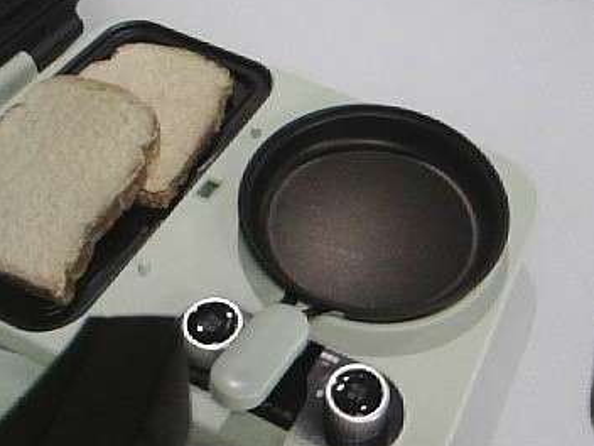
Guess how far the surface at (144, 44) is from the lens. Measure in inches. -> approx. 23.6 inches
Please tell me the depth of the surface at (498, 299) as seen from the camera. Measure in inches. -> approx. 18.9 inches
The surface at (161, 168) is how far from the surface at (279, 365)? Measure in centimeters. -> approx. 16.7 centimeters
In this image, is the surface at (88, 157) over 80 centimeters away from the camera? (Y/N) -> N
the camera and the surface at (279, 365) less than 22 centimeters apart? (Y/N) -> N
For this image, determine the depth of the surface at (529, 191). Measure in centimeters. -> approx. 53.1 centimeters
